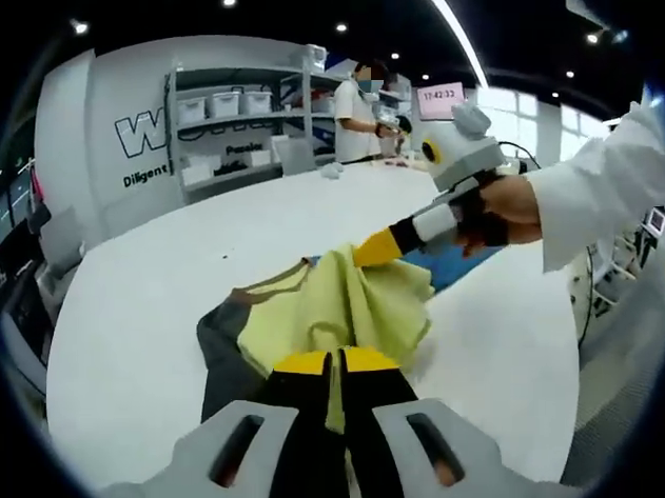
the spot at <265, 232> z distance from camera ... 0.48m
greater camera distance (the spot at <347, 64>, the spot at <225, 191>) ... The spot at <347, 64>
the spot at <272, 161> distance from viewpoint ... 2.21m
depth of the spot at <235, 173> ... 1.87m
front-most of the spot at <430, 178>, the spot at <178, 386> ... The spot at <178, 386>
the spot at <430, 178>–the spot at <235, 173> distance ... 1.69m
